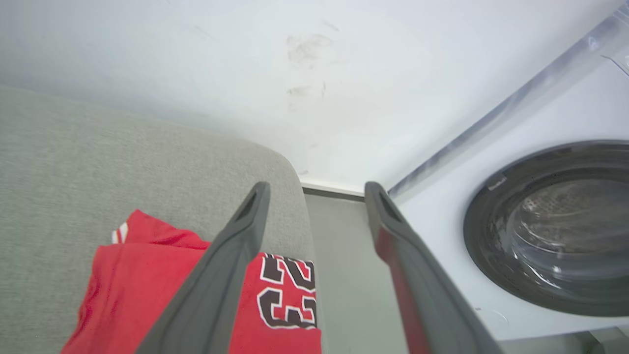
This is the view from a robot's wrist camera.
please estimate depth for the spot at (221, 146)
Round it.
14 in

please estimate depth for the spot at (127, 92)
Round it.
18 in

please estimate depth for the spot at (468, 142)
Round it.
25 in

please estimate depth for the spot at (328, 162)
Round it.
28 in

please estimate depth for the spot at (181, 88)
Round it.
19 in

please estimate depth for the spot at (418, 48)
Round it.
18 in

